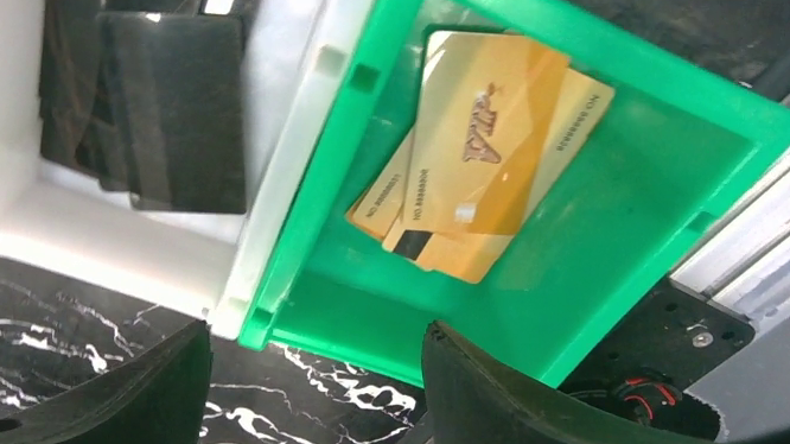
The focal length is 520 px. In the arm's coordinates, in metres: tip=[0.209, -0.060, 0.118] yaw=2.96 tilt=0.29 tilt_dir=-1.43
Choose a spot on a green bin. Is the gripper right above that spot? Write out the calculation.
Green bin: pixel (648, 210)
Spot straight below the gripper: (334, 184)
Offset right in the image ≈ 0.106 m
Offset up in the image ≈ 0.019 m (measured in the arm's xy plane; from this camera angle, the point appears below the landing spot)
Image right, in the arm's axes = (cos(yaw), sin(yaw)) = (cos(2.96), sin(2.96)) = (-0.984, 0.181)
Image up, in the arm's axes = (-sin(yaw), cos(yaw)) = (-0.181, -0.984)
Move = offset right × image right + offset up × image up = 0.106 × (-0.984, 0.181) + 0.019 × (-0.181, -0.984) = (-0.108, 0.000) m
Goal = tip + move = (0.209, -0.060) + (-0.108, 0.000) = (0.101, -0.060) m
Distance to move = √((-0.108)² + 0.000²) = 0.108 m
Lined up (within 0.02 m)? 0.108 ≥ 0.02, so no
